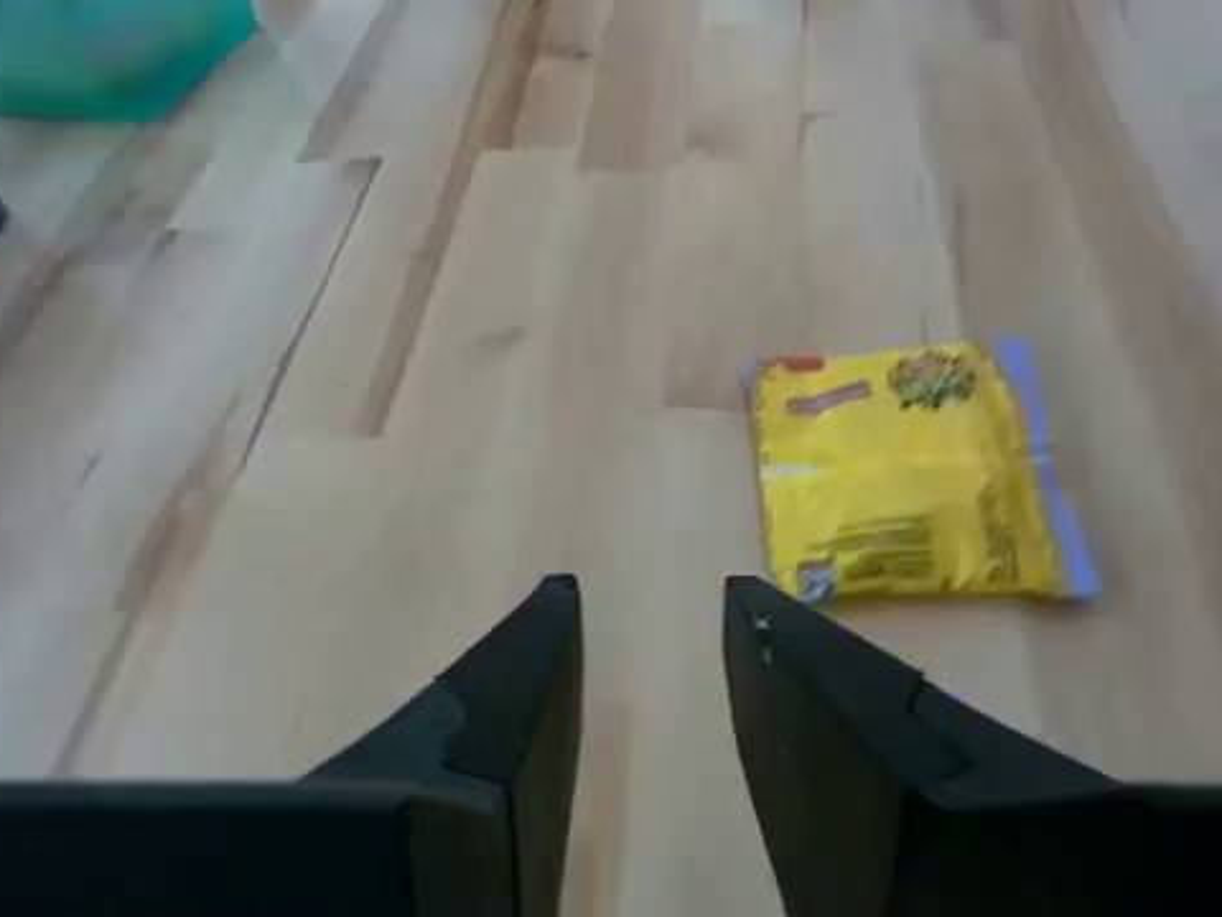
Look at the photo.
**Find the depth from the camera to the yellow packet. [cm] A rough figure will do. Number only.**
20

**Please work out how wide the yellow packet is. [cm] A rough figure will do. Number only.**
7

